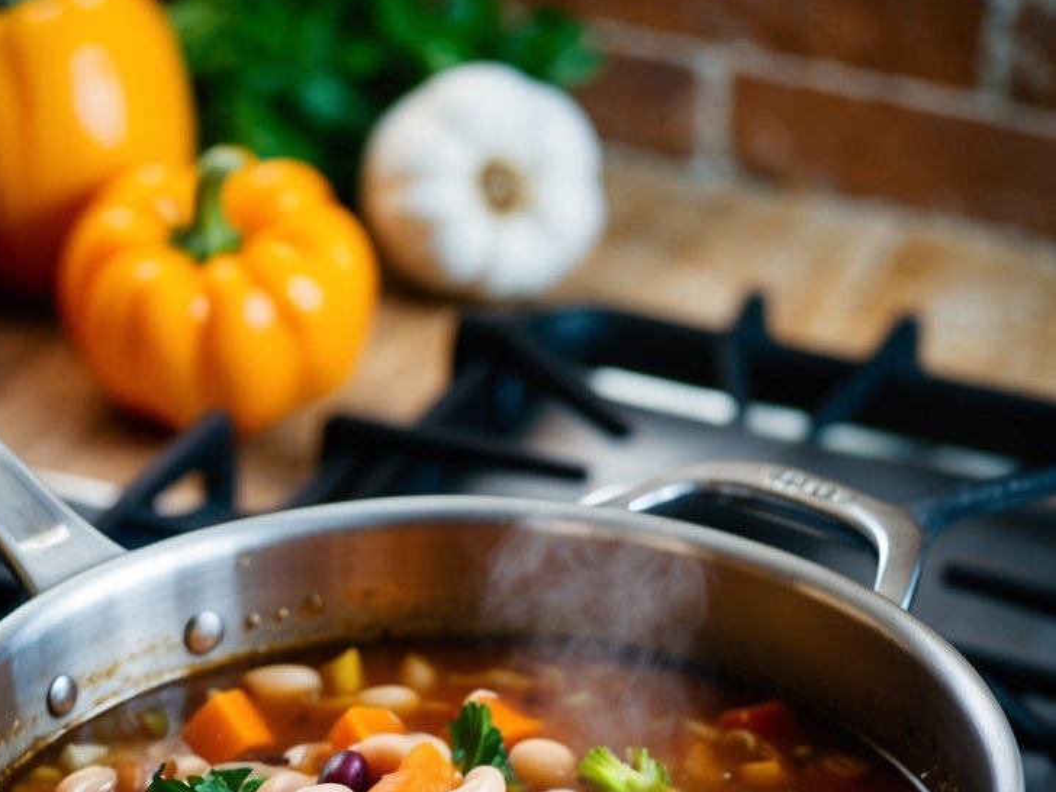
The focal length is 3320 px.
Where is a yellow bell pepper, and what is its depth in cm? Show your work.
Pixel: (218, 289)
Edges: (58, 292), (376, 285)
Size in the image = sqrt((376 - 58)^2 + (292 - 285)^2) = 318 px
Physical size: about 9.6 cm
Depth = focal length * physical size / size in the image = 3320 * 9.6 / 318 = 100.2 cm
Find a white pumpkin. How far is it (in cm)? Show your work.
Pixel: (483, 183)
Edges: (360, 174), (604, 193)
Size in the image = sqrt((604 - 360)^2 + (193 - 174)^2) = 245 px
Physical size: about 7.9 cm
Depth = focal length * physical size / size in the image = 3320 * 7.9 / 245 = 107.1 cm
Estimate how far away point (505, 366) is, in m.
0.996
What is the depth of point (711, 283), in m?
1.120
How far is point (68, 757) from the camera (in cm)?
74.1
